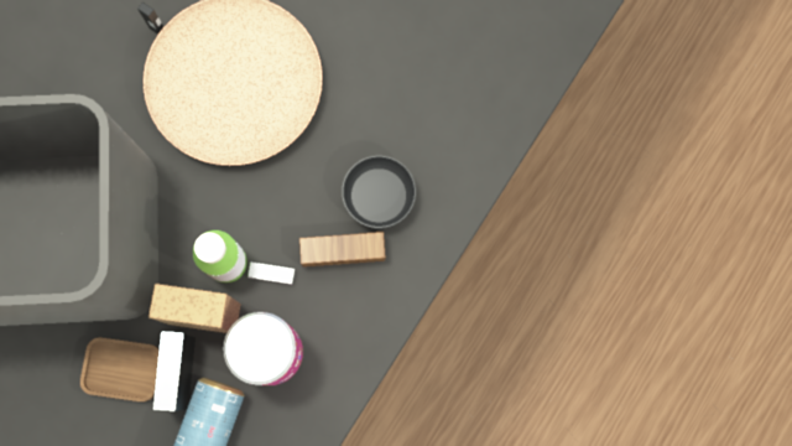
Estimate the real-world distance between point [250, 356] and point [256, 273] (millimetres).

140

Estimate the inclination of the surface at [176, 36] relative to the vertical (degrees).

60

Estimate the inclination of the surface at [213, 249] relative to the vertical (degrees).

89

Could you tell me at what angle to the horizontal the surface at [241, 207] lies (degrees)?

0

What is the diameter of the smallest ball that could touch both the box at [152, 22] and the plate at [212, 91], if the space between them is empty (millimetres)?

6

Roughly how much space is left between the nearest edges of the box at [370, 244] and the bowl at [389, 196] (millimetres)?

5

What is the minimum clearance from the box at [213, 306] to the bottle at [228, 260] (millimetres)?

21

